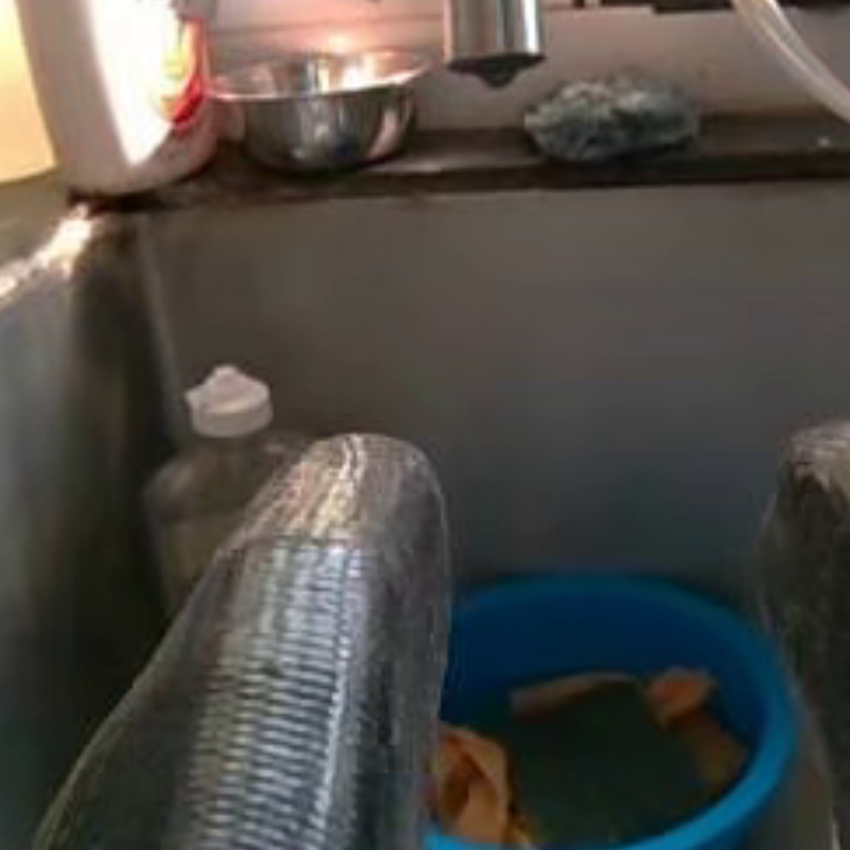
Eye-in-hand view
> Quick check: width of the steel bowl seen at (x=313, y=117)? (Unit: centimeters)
6.9 cm
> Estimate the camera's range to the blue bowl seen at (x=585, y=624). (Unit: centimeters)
56.1 cm
